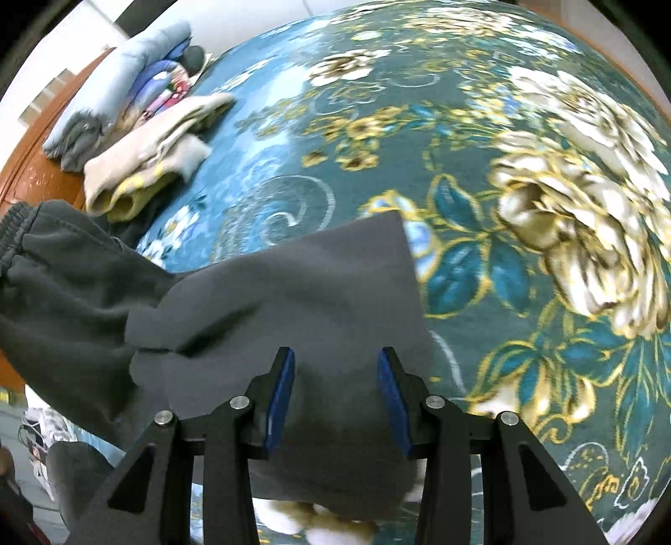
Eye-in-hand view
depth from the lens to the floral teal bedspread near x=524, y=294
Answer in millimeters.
Its depth is about 143 millimeters.
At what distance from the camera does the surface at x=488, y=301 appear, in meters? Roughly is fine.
Roughly 0.15 meters from the viewpoint.
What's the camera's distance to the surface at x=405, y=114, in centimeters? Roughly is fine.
The depth is 24 centimeters.
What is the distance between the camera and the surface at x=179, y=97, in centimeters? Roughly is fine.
72 centimeters, roughly.
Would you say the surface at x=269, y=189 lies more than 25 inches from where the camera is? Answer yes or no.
No.
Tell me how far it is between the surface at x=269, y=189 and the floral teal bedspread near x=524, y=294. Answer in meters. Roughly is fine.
Close to 0.27 meters.
